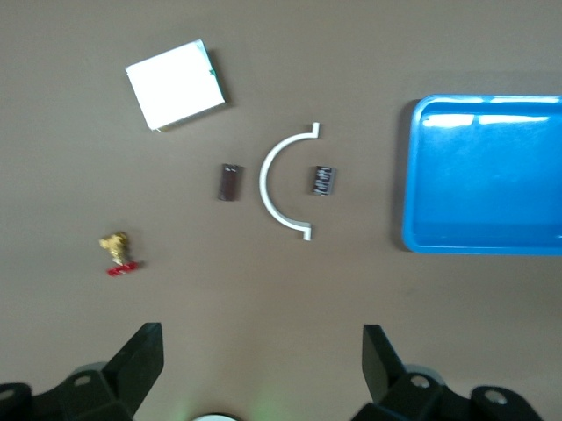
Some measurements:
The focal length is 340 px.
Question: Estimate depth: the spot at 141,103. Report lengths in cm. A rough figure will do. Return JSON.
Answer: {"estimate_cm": 54}

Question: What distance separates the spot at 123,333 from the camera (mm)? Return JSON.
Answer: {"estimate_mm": 661}

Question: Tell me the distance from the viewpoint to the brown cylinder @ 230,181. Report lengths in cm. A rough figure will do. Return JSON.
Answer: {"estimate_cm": 58}

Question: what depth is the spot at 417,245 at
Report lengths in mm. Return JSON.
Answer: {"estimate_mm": 583}

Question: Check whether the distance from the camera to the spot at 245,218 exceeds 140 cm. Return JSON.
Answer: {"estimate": false}

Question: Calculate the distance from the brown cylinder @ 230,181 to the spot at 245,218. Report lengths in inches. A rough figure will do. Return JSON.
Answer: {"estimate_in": 3}

